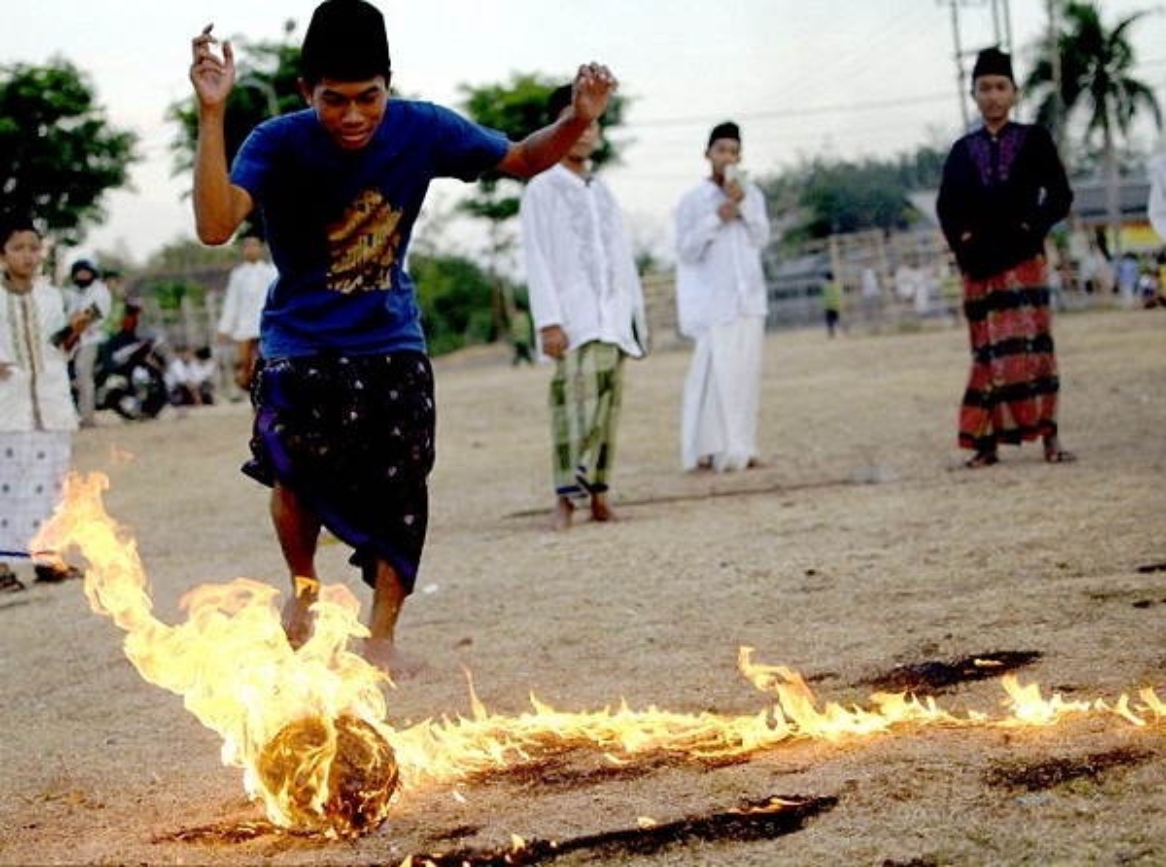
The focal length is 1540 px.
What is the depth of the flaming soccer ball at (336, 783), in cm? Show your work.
Endpoints: (256, 773), (399, 773)
True size ≈ 28.3 cm
Size in pixels = 399 - 256 = 143 px
Depth = focal length * true size / size in pixels = 1540 * 28.3 / 143 = 304.8 cm
